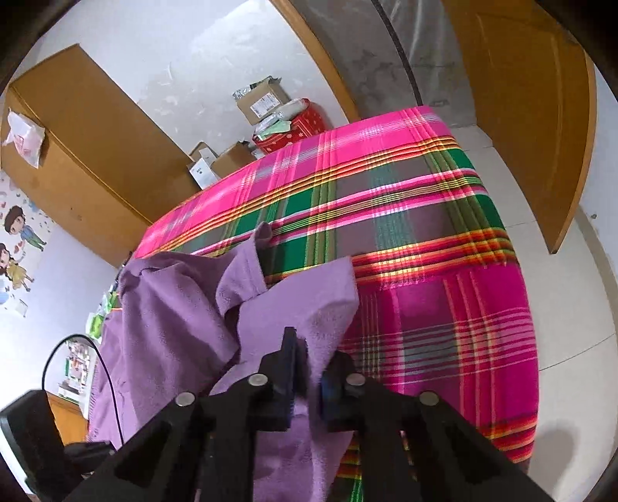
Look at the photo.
(1) distance from camera to the red box located at x=297, y=129 (inches)? A rough figure will do. Tell me briefly.
Solution: Roughly 34 inches.
(2) Which is the more faraway one, the surface at x=329, y=415 or the surface at x=175, y=134? Answer in a sentence.
Solution: That would be the surface at x=175, y=134.
(3) Could you estimate how much farther the surface at x=225, y=78 is from the camera than the surface at x=460, y=190 (inches)? A rough figure will do. Answer in a sentence.
Solution: The surface at x=225, y=78 is farther by 26 inches.
